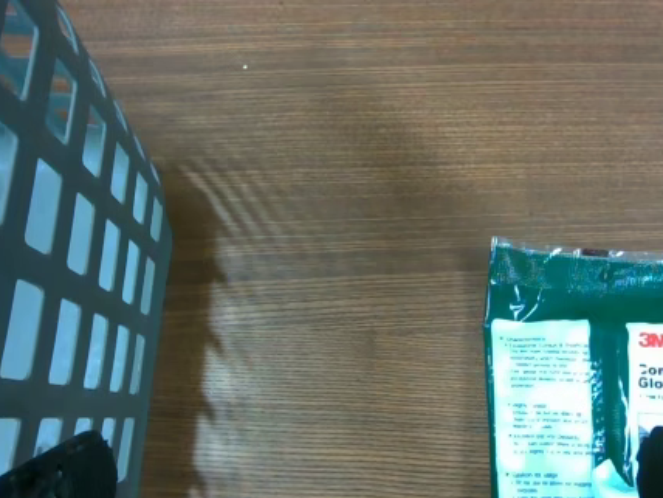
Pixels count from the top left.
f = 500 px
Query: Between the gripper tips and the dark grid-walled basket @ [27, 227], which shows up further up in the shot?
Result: In the shot, the dark grid-walled basket @ [27, 227] appears further up.
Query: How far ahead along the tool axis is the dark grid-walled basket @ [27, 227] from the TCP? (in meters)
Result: Looks like 0.065 meters.
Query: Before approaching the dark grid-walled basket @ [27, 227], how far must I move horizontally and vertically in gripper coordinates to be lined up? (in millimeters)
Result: Move the gripper 101 millimeters left and 23 millimeters up.
